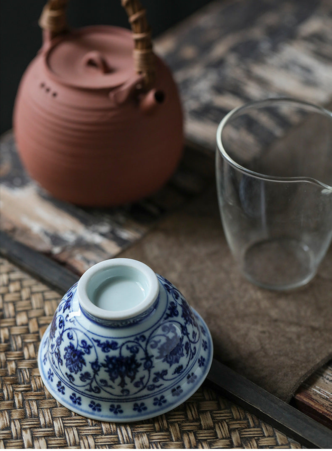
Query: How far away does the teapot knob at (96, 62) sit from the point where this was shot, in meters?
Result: About 0.698 m
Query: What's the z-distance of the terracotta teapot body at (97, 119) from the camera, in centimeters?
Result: About 69.3 cm
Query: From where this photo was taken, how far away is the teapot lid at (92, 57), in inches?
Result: About 27.5 in
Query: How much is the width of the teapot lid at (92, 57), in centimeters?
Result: About 7.2 cm
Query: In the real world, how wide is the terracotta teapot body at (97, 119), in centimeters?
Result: About 14.0 cm
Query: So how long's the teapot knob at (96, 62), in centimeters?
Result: About 2.6 cm
